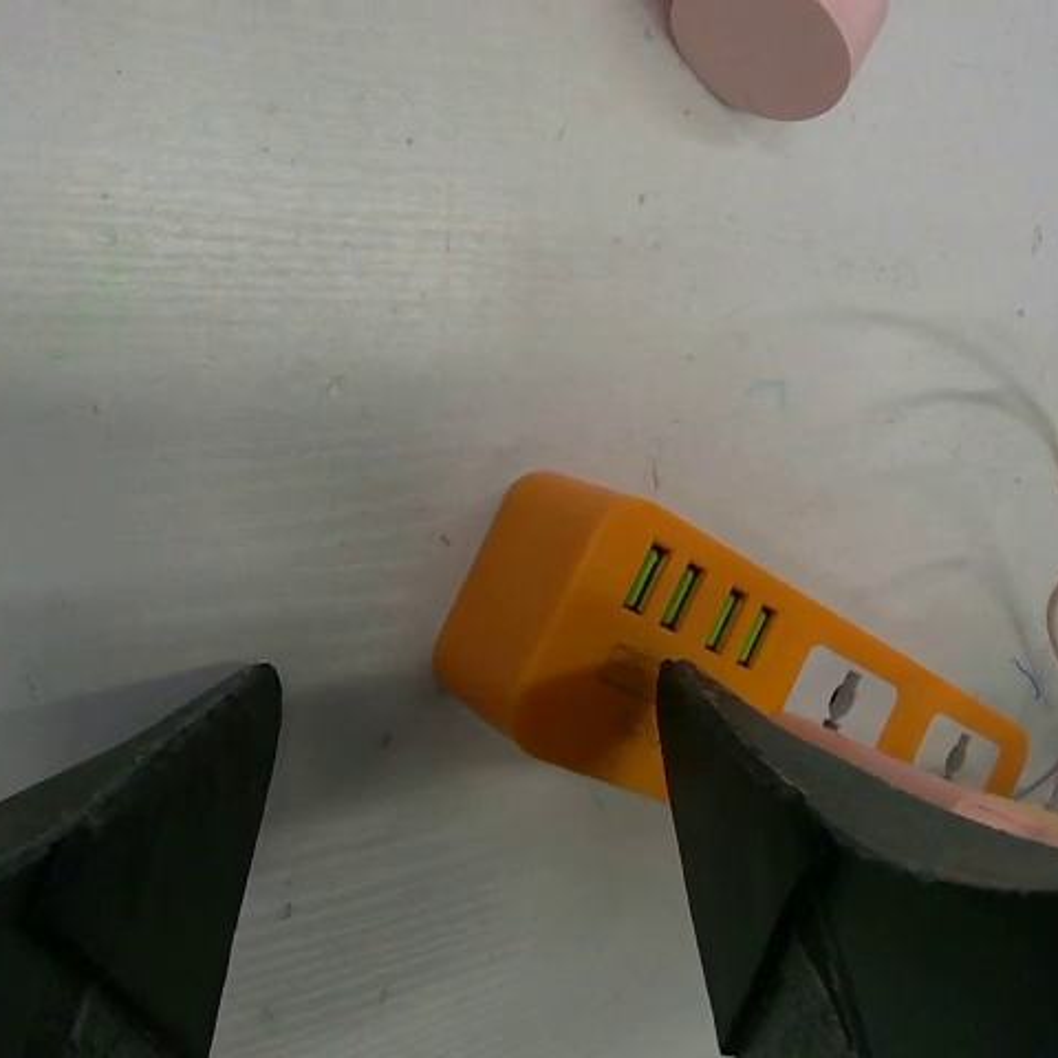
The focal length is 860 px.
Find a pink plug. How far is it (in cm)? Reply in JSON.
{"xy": [779, 60], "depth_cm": 15.7}
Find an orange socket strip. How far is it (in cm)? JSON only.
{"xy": [594, 585], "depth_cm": 14.6}
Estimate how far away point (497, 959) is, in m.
0.189
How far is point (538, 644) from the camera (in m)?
0.145
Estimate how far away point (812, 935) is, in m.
0.081
